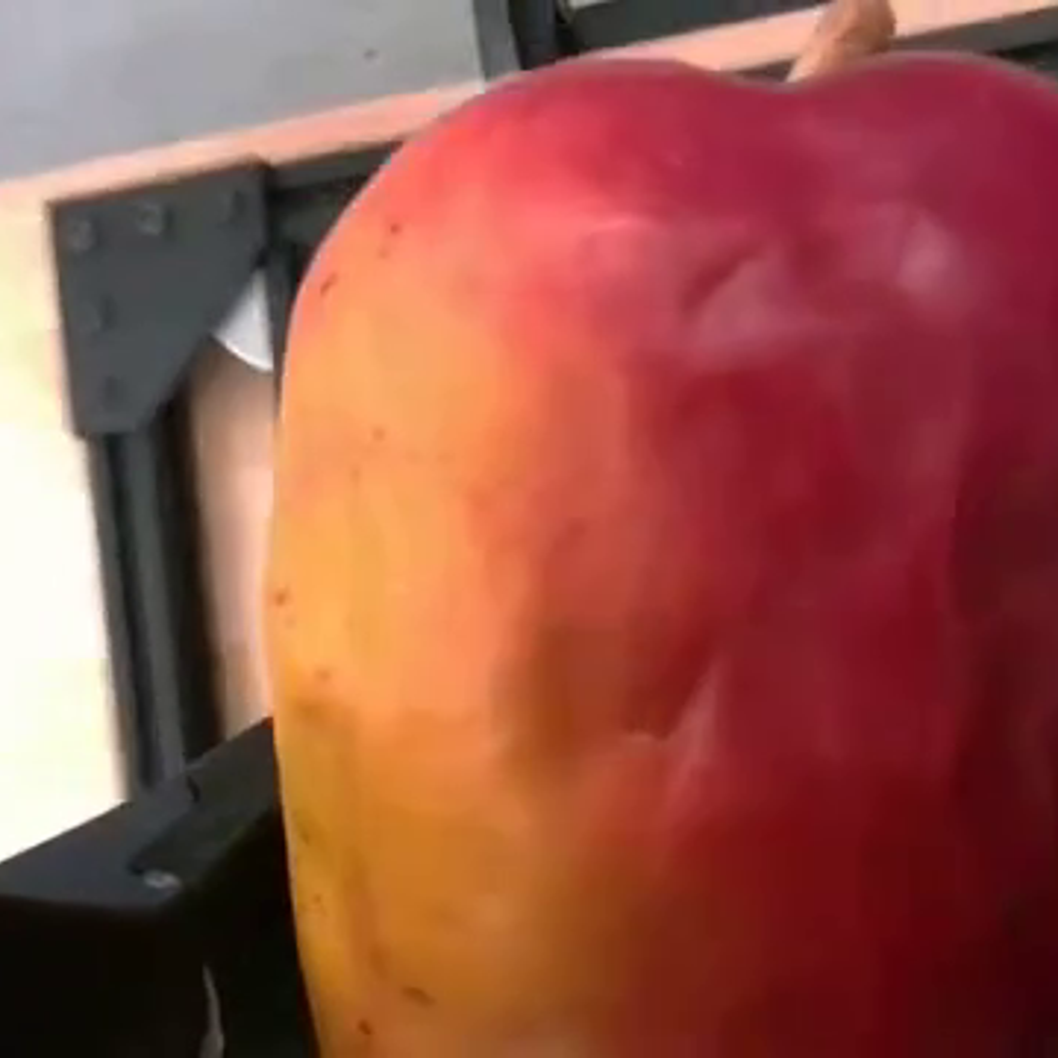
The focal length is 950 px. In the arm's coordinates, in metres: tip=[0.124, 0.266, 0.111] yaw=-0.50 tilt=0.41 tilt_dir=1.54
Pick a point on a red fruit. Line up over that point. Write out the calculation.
Red fruit: at (771, 559)
Where the gripper would land: (674, 702)
Gap right in the image ≈ 0.012 m
Gap up in the image ≈ 0.018 m
Image right, in the arm's axes = (cos(yaw), sin(yaw)) = (cos(-0.50), sin(-0.50)) = (0.878, -0.479)
Image up, in the arm's axes = (-sin(yaw), cos(yaw)) = (0.479, 0.878)
Move = gap right * image right + gap up * image up = 0.012 * (0.878, -0.479) + 0.018 * (0.479, 0.878) = (0.019, 0.010) m
New position = tip + move = (0.124, 0.266) + (0.019, 0.010) = (0.143, 0.276) m
Length of the move = sqrt(0.019^2 + 0.010^2) = 0.021 m
Lined up already (within 0.02 m)? 0.021 >= 0.02, so no
